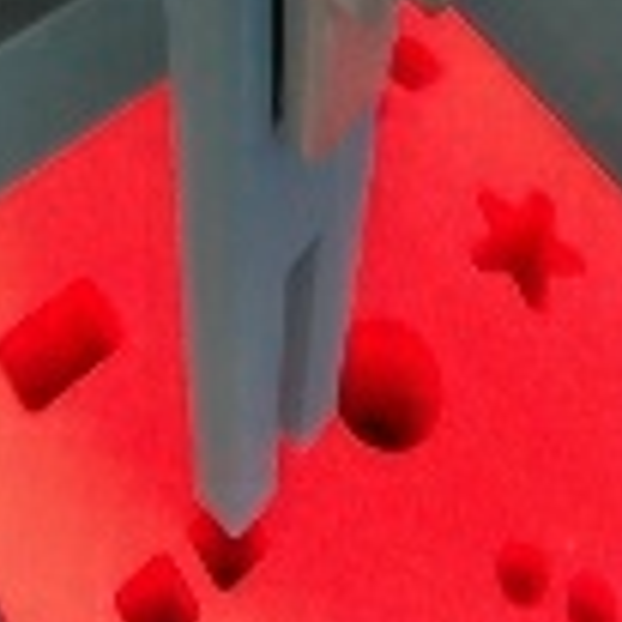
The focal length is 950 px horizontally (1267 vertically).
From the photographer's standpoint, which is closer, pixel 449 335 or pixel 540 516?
pixel 540 516

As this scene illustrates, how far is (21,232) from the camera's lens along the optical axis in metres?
0.302

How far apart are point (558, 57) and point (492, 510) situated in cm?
18.0

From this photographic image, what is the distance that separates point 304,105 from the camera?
0.434ft

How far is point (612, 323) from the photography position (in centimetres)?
31.5

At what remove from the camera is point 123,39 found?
40.8 centimetres

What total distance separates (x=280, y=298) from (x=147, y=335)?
0.415ft

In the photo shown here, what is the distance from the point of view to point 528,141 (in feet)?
1.128

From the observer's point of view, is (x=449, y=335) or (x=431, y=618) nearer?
(x=431, y=618)

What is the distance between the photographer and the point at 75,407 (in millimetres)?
279

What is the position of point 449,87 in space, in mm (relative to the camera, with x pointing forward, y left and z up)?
(350, -51, 62)

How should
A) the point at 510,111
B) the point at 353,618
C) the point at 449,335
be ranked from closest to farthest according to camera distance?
1. the point at 353,618
2. the point at 449,335
3. the point at 510,111

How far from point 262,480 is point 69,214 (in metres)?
0.125

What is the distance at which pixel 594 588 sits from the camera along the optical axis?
0.279 m

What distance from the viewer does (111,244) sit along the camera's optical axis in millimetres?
305

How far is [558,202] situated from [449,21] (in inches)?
2.81

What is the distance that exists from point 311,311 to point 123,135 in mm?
152

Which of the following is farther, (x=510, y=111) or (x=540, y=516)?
(x=510, y=111)

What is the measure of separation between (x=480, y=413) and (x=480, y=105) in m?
0.096

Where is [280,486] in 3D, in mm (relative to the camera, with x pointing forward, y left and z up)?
(277, 9, -38)

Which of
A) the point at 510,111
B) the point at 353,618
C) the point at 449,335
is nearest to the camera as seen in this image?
the point at 353,618

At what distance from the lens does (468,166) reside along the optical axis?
33.5 centimetres

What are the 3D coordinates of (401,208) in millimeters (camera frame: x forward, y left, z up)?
(325, -30, 27)
